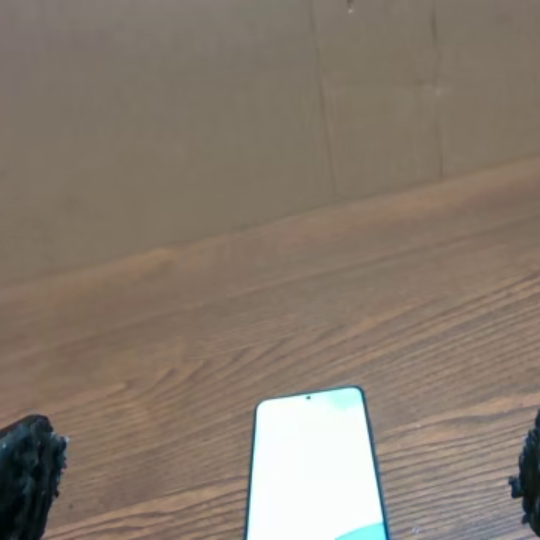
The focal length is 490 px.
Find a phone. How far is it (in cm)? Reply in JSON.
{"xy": [314, 479], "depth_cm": 27.5}
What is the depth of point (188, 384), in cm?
37.9
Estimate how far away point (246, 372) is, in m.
0.379
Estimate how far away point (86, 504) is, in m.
0.299
